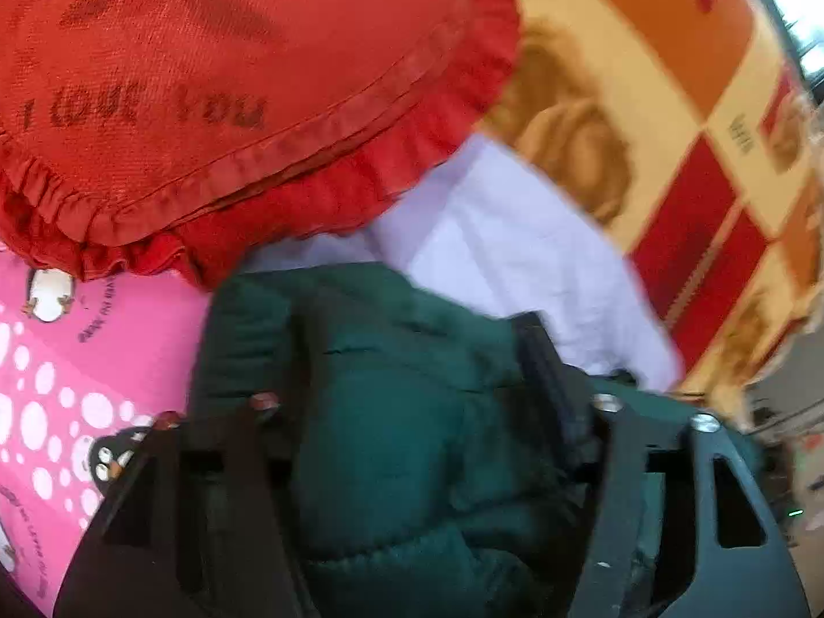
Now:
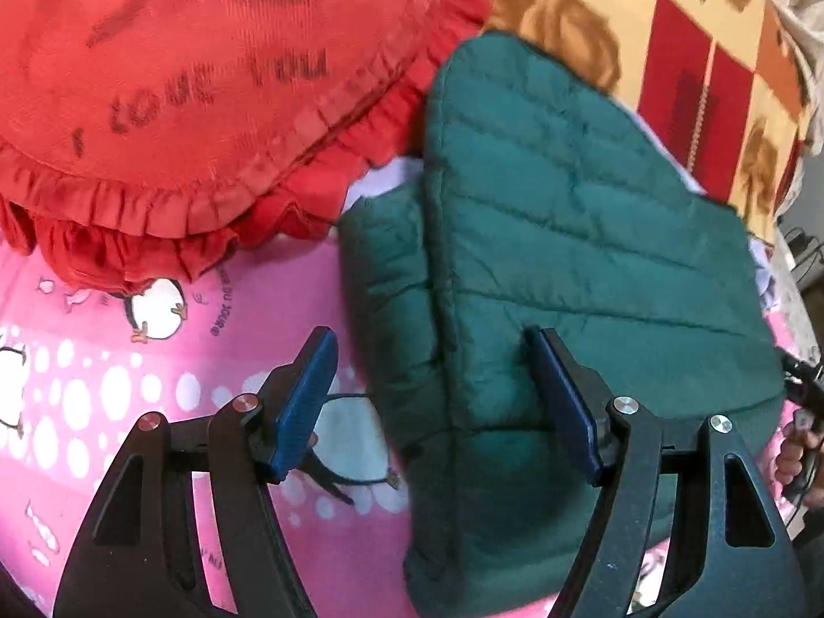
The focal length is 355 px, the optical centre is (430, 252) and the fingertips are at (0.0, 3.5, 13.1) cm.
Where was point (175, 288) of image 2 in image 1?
[69, 280]
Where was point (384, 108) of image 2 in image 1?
[328, 176]
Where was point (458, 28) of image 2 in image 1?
[454, 109]
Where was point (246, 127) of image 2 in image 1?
[161, 159]
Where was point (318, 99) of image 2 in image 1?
[243, 150]
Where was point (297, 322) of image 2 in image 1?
[151, 364]
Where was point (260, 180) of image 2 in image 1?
[162, 214]
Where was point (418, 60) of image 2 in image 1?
[386, 134]
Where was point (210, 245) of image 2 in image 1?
[106, 258]
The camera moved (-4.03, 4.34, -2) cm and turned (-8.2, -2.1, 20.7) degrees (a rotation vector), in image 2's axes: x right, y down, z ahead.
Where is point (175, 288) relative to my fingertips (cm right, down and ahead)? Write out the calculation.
Same point in image 1: (69, 280)
Lens distortion: too large to triangulate
Depth ≈ 13.6 cm
Right of the camera ≈ -12.1 cm
Down from the camera ≈ 1.7 cm
From the fingertips = (right, down, depth) - fingertips = (-12.1, 1.7, 13.6) - (0.0, 3.5, 13.1) = (-12.1, -1.8, 0.5) cm
Is that point where the fingertips would close? no
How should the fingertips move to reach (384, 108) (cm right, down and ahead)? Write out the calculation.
Same point in image 1: (328, 176)
Lens distortion: small
Without the rotation = (328, 176) rotated by (8.2, 2.1, -20.7) degrees = (309, 164)
Shift in x = 309 - 384 = -75 px
Pixels from centre = 309 - 430 = -121 px
Depth = (focal length × move right - pixels from centre × move ahead) / shift = (355 × (-4.03) - (-121) × (-2)) / (-75) = (-1430.65 - 242) / (-75) = -1672.65 / (-75) = 22.3 cm
Right of the camera ≈ -3.1 cm
Down from the camera ≈ -9.7 cm
From the fingertips = (right, down, depth) - fingertips = (-3.1, -9.7, 22.3) - (0.0, 3.5, 13.1) = (-3.1, -13.2, 9.2) cm
Is that point where the fingertips would close? no
